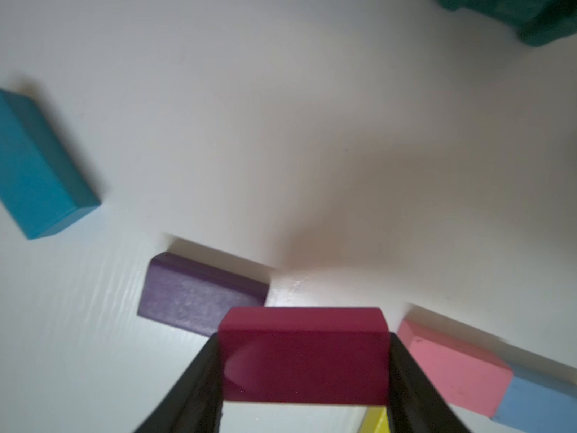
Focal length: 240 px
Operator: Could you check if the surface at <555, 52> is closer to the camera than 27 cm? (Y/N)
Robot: Y.
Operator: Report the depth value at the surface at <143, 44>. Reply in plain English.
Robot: Estimated at 11.7 cm.
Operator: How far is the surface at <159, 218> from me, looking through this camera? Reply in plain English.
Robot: That's 12.7 cm.
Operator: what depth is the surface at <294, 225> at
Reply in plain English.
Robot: Estimated at 13.0 cm.
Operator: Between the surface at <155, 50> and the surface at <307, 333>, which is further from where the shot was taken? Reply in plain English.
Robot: Farther: the surface at <155, 50>
